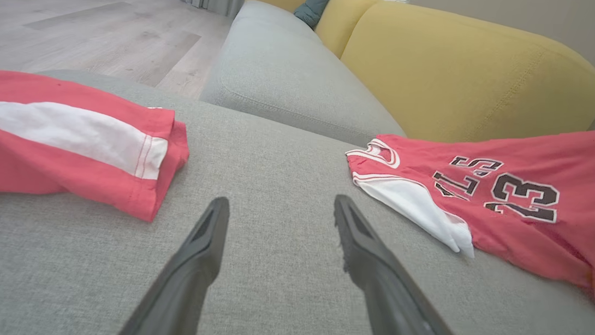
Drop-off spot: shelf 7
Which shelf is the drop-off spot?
Shelf 7

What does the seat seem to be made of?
It seems to be covered in woven fabric.

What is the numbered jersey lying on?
The grey sofa seat

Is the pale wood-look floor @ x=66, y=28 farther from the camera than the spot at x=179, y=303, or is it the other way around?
The pale wood-look floor @ x=66, y=28

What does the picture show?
A gripper reaches over a grey sofa where red and white clothing lies on either side, with yellow cushions behind.

